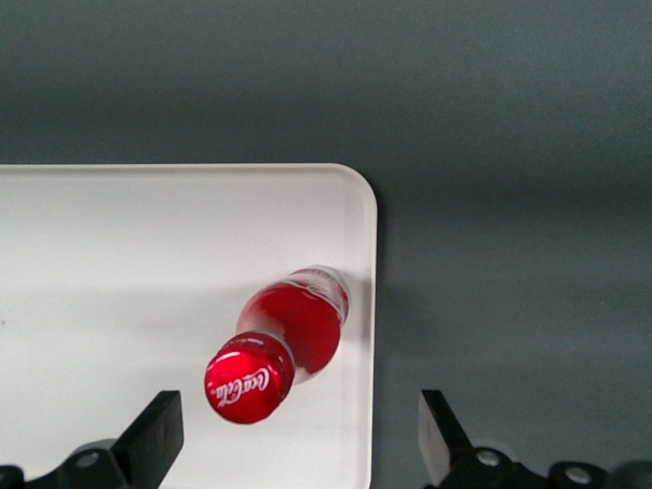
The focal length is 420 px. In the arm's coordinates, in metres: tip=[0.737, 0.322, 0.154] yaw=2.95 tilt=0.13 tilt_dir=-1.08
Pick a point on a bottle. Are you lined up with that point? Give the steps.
Bottle: pixel (277, 345)
Spot straight below the gripper: (305, 376)
Gap right in the picture ≈ -0.005 m
Gap up in the picture ≈ 0.021 m
Picture right, in the arm's axes = (cos(yaw), sin(yaw)) = (cos(2.95), sin(2.95)) = (-0.982, 0.190)
Picture up, in the arm's axes = (-sin(yaw), cos(yaw)) = (-0.190, -0.982)
Move = gap right * picture right + gap up * picture up = -0.005 * (-0.982, 0.190) + 0.021 * (-0.190, -0.982) = (0.001, -0.022) m
Goal = tip + move = (0.737, 0.322) + (0.001, -0.022) = (0.738, 0.300) m
Length of the move = sqrt(0.001^2 + (-0.022)^2) = 0.022 m
Lined up (within 0.02 m)? 0.022 >= 0.02, so no
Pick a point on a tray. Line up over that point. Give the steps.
Tray: pixel (102, 267)
Spot straight below the gripper: (305, 376)
Gap right in the picture ≈ -0.183 m
Gap up in the picture ≈ 0.042 m
Picture right, in the arm's axes = (cos(yaw), sin(yaw)) = (cos(2.95), sin(2.95)) = (-0.982, 0.190)
Picture up, in the arm's axes = (-sin(yaw), cos(yaw)) = (-0.190, -0.982)
Move = gap right * picture right + gap up * picture up = -0.183 * (-0.982, 0.190) + 0.042 * (-0.190, -0.982) = (0.172, -0.076) m
Goal = tip + move = (0.737, 0.322) + (0.172, -0.076) = (0.909, 0.246) m
Length of the move = sqrt(0.172^2 + (-0.076)^2) = 0.188 m
Already lined up (within 0.02 m)? 0.188 >= 0.02, so no
